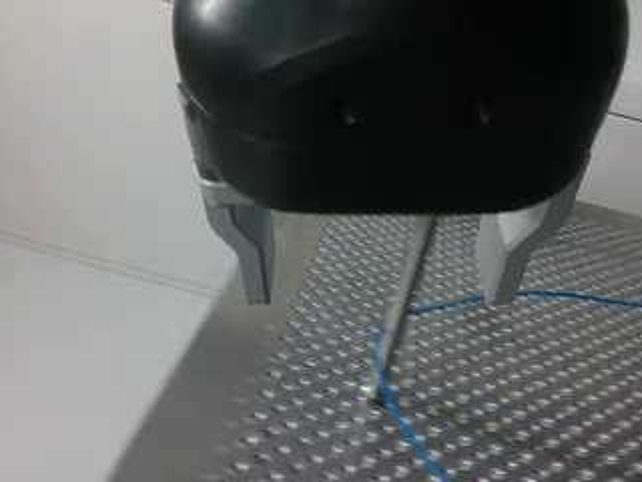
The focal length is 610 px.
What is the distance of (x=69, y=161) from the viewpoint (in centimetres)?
148.1

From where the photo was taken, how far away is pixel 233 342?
1.412 feet

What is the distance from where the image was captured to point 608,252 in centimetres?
69.0

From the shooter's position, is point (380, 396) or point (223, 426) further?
point (380, 396)

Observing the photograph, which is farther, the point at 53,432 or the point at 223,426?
the point at 53,432

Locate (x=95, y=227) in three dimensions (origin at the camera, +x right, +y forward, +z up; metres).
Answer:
(-0.571, 1.561, 0.032)

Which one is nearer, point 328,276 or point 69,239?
point 328,276

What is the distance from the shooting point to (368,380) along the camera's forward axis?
0.410m

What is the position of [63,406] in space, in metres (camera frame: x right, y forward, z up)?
(-0.512, 1.219, -0.330)

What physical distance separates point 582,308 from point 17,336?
121.1 cm

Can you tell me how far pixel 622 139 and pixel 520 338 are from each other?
84.8 cm

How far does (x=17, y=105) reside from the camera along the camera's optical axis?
143.3 cm

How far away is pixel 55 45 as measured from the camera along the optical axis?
4.395 feet

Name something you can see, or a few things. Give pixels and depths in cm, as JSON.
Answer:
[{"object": "post", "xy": [394, 332], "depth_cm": 38.1}]

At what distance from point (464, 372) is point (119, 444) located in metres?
0.920

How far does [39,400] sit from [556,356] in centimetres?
107.0

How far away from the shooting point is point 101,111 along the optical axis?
1.396m

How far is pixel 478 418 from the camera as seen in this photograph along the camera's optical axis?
0.411 metres
